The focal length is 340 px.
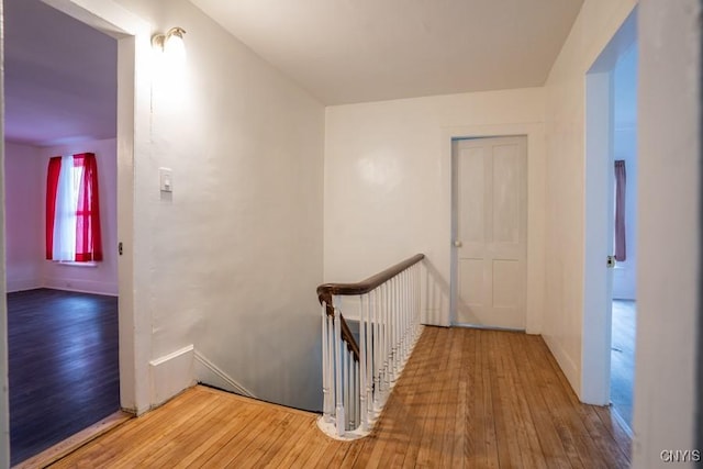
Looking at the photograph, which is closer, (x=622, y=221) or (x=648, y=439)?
(x=648, y=439)

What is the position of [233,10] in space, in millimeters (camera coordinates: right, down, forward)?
(-755, -1433, 2193)

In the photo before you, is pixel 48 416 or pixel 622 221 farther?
pixel 622 221

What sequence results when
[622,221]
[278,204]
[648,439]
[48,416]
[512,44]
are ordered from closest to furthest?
[648,439] < [48,416] < [512,44] < [278,204] < [622,221]

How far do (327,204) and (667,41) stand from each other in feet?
12.3

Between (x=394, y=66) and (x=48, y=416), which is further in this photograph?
(x=394, y=66)

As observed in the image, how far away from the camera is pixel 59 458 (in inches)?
59.9

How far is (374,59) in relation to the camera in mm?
2844

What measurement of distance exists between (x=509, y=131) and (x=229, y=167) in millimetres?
2685

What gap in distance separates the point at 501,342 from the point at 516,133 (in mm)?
2025

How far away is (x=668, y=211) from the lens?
33 cm

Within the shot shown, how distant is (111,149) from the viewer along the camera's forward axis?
17.7 feet

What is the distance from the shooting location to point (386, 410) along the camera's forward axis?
78.3 inches

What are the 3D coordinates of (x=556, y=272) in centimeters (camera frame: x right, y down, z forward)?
(164, 31, 274)

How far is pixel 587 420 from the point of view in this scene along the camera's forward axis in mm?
1898

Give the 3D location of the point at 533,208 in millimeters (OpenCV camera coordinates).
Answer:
(1792, -260, 3381)

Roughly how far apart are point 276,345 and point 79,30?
278cm

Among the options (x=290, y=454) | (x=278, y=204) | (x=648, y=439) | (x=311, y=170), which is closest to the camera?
(x=648, y=439)

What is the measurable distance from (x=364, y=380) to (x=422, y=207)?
2.26 metres

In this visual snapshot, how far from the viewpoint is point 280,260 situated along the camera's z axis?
316 cm

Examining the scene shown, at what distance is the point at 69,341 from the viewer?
3238mm

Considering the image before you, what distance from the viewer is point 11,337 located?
329cm

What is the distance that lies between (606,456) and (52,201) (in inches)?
296
